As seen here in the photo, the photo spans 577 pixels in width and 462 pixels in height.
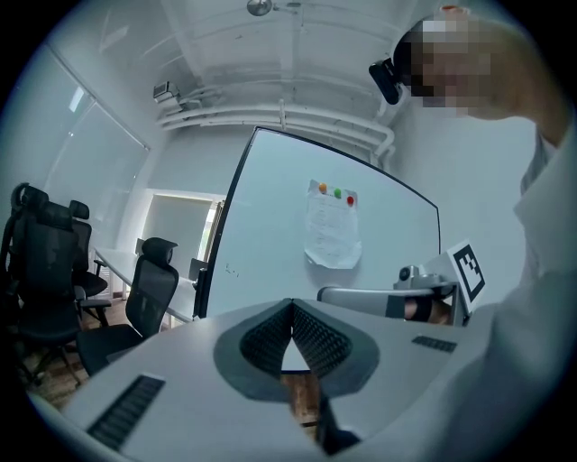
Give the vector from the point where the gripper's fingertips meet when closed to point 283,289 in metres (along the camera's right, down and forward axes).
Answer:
(-0.025, 0.123, 0.285)

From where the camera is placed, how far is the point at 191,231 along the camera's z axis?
5.008 ft

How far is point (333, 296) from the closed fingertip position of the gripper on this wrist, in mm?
33

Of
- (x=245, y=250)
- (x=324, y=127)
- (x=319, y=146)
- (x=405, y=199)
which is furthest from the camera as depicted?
(x=324, y=127)

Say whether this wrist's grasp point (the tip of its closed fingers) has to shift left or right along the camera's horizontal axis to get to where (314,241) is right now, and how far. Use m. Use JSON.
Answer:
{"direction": "right", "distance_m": 0.071}

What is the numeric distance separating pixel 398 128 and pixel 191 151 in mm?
3070

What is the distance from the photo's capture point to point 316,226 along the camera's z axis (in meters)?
0.435

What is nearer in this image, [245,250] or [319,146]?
[245,250]

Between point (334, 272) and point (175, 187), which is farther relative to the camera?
point (175, 187)

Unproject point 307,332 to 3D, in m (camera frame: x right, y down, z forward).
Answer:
(0.013, 0.072, 0.083)

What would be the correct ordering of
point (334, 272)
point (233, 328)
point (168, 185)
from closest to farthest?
1. point (233, 328)
2. point (334, 272)
3. point (168, 185)

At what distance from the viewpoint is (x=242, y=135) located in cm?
157.6

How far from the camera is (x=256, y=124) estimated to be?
145.3 centimetres

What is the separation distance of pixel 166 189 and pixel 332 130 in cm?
230.2

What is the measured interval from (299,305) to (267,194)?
1.256ft

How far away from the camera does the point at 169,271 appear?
66.9cm

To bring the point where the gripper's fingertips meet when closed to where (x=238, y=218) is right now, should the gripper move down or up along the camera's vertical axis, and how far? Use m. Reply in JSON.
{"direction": "up", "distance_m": 0.092}

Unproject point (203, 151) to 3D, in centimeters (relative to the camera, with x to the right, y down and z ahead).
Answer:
(-119.1, -111.8, 154.4)

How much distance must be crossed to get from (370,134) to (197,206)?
2371mm

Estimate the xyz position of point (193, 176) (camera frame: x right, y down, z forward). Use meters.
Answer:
(-1.239, -0.715, 1.480)

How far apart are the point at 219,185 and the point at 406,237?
1.750 meters

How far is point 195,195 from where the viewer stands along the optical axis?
1.521 meters

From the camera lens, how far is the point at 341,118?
3.864 ft

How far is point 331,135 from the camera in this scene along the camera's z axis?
1.421 meters

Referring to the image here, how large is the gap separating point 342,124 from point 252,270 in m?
1.792

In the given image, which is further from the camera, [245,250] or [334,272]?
[334,272]

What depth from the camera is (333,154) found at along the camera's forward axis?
504mm
